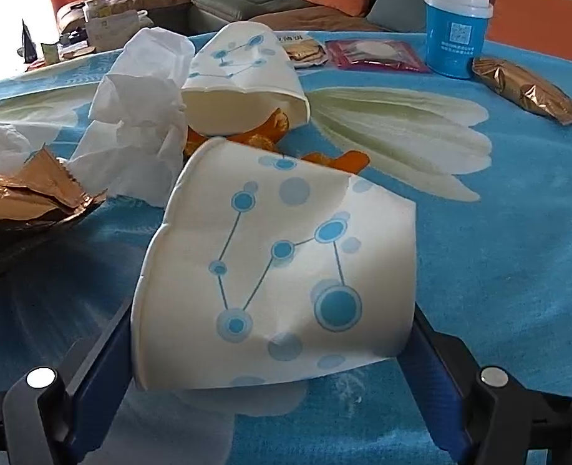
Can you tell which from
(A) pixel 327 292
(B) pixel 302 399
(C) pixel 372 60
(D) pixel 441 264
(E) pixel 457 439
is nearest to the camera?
(E) pixel 457 439

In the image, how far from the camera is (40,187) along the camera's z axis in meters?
0.153

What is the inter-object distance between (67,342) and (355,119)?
0.204 meters

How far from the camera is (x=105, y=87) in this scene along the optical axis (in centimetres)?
17.1

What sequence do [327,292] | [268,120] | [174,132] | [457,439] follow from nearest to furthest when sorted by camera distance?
1. [457,439]
2. [327,292]
3. [174,132]
4. [268,120]

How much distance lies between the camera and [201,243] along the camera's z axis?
10.7 cm

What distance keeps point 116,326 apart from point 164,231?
3.3cm

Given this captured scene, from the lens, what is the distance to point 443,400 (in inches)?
2.98

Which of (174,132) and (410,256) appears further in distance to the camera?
(174,132)

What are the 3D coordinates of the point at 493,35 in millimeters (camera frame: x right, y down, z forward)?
(697, -629, 1008)

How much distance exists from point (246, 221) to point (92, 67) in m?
0.315

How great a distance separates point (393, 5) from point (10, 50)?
3.514 m

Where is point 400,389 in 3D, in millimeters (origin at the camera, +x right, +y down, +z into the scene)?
(39, 53, 119)

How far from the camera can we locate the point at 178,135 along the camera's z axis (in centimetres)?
17.5

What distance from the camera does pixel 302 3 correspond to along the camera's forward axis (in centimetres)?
165.6

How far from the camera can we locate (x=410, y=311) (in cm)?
9.3

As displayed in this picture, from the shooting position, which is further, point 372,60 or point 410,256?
point 372,60

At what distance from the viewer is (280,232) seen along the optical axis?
10.7 centimetres

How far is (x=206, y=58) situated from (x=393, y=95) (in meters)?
0.136

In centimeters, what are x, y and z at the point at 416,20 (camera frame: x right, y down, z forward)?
(51.8, -80.5, 125.9)

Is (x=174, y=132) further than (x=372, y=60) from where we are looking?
No

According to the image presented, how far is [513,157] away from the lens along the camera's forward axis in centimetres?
20.8

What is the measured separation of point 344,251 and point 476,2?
27.9cm
